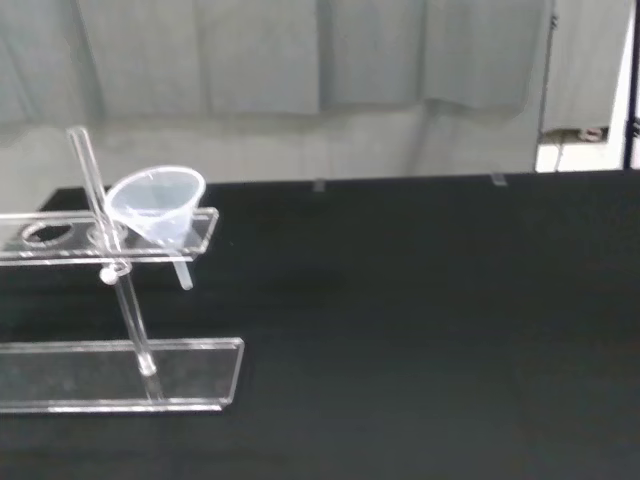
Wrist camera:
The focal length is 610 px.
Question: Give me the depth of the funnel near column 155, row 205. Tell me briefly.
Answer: From the viewpoint of this photo, the funnel near column 155, row 205 is 57.1 cm away.

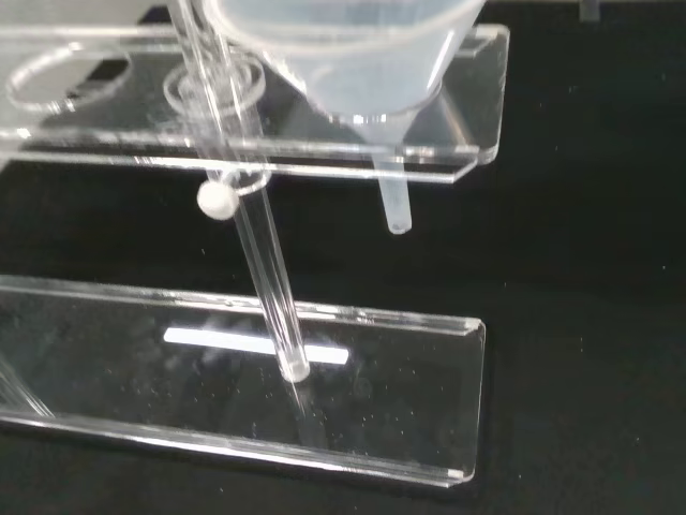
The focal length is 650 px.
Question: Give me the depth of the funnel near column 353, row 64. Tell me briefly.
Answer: From the viewpoint of this photo, the funnel near column 353, row 64 is 18.0 cm away.

